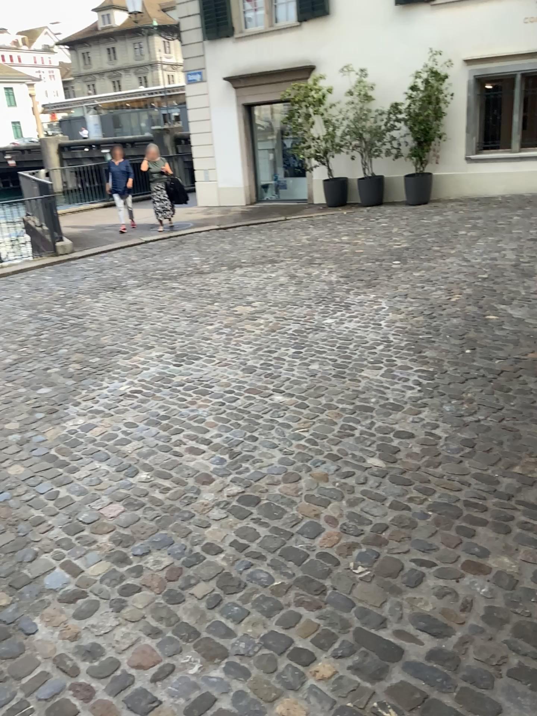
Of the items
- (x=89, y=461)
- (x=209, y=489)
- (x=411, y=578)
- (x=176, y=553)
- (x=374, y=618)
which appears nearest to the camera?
(x=374, y=618)

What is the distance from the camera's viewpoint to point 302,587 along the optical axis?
83.0 inches

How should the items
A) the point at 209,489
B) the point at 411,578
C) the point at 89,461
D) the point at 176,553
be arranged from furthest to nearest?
the point at 89,461 > the point at 209,489 > the point at 176,553 > the point at 411,578

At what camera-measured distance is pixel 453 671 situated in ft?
5.63

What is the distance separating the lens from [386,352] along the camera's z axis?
430cm

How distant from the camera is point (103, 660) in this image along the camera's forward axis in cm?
189

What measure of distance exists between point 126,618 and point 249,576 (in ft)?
1.49

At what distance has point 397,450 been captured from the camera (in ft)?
9.66

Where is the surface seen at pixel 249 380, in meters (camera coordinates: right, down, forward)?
(-0.13, 0.21, 4.05)

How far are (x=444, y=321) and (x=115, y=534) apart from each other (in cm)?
329

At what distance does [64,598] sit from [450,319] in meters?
3.72

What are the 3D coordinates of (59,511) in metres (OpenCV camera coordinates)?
(-0.97, 0.75, 2.75)

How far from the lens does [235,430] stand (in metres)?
3.36

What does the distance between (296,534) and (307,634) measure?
0.52 meters

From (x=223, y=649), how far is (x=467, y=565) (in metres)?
0.91

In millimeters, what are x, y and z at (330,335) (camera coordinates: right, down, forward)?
(508, -118, 4789)

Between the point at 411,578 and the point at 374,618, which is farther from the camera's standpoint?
the point at 411,578

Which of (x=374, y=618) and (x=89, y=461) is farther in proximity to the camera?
(x=89, y=461)

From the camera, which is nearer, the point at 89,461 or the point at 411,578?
the point at 411,578

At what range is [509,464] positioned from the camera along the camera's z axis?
272 cm

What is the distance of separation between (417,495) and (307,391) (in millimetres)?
1325

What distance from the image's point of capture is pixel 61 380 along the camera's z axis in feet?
14.7

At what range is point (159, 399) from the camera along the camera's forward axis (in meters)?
3.90
